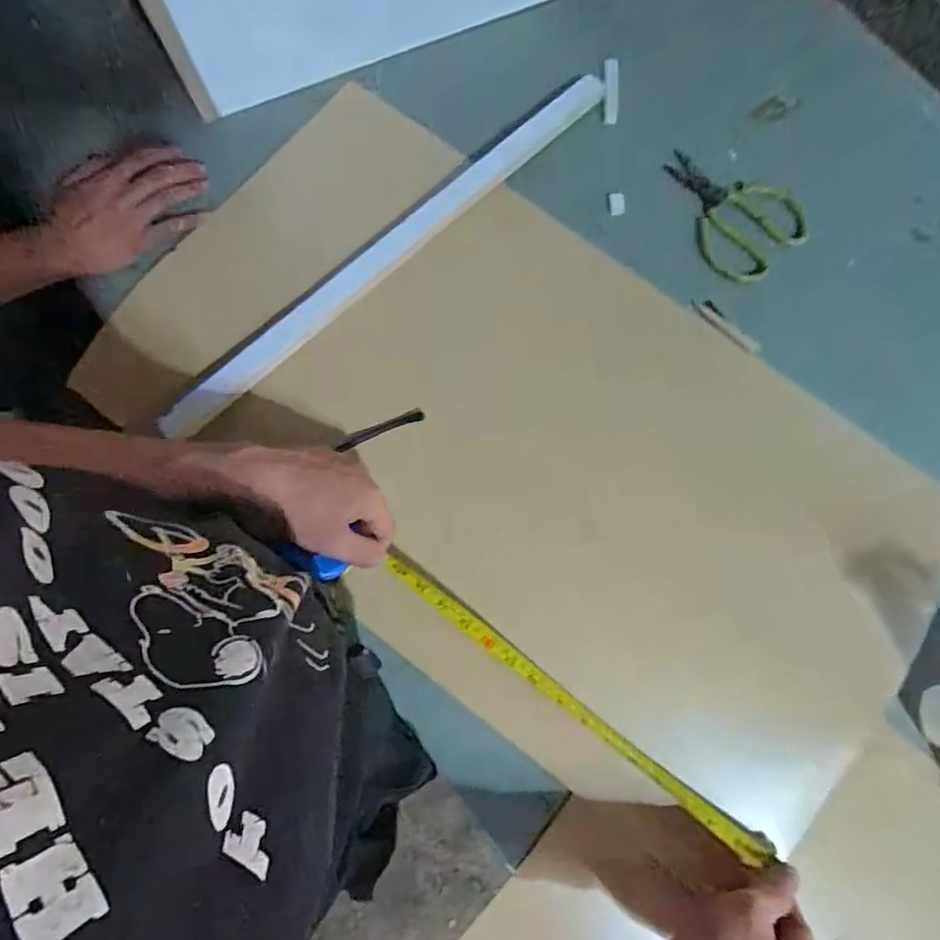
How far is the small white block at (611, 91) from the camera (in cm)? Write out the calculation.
Edge pixels: (610, 58), (610, 125)
True size ≈ 7.4 cm
Size in pixels = 125 - 58 = 67 px
Focal length ≈ 600 px
Depth = focal length · true size / size in pixels = 600 · 7.4 / 67 = 66.3 cm
